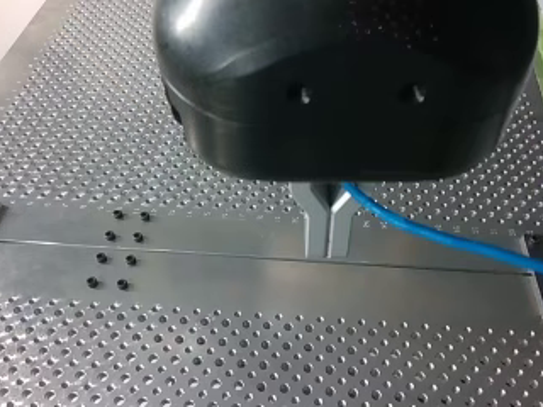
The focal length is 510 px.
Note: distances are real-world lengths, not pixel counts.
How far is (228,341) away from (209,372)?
0.032 m

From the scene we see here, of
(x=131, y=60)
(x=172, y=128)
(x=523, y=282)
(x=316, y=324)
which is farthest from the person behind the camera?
(x=131, y=60)

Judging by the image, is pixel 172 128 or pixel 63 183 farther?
pixel 172 128

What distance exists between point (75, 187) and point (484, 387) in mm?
483

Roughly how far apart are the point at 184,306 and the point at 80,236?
14.9cm

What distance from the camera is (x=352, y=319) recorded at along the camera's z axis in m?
0.492

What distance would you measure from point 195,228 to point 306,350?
0.185m

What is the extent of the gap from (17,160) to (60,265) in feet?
0.596

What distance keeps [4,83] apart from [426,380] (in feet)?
2.224

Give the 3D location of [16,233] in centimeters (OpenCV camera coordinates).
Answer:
(-27.4, 3.2, 56.6)

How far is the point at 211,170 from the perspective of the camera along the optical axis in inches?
24.81

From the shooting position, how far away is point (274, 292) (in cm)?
51.2

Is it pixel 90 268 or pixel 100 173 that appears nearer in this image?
pixel 90 268

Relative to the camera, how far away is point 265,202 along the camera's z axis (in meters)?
0.596

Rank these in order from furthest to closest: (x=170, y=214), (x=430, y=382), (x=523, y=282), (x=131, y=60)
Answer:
(x=131, y=60) > (x=170, y=214) > (x=523, y=282) > (x=430, y=382)

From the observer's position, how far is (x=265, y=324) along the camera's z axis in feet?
1.610

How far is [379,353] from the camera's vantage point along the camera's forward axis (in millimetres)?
468

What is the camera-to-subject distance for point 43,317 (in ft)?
1.626

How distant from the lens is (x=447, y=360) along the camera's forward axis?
0.463 m

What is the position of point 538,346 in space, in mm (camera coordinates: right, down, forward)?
(249, 134, 471)

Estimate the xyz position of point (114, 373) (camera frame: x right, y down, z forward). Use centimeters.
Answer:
(-13.8, 15.0, 45.7)

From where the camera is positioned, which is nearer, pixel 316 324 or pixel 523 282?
pixel 316 324

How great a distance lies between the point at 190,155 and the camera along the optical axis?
0.650 meters
